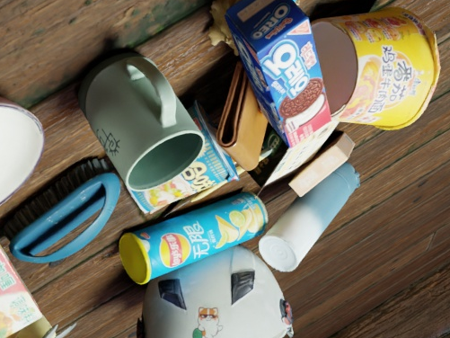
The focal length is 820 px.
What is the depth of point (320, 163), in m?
1.16
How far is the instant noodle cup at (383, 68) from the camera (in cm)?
90.5
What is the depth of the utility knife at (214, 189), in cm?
106.3
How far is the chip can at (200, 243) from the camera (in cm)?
114.8
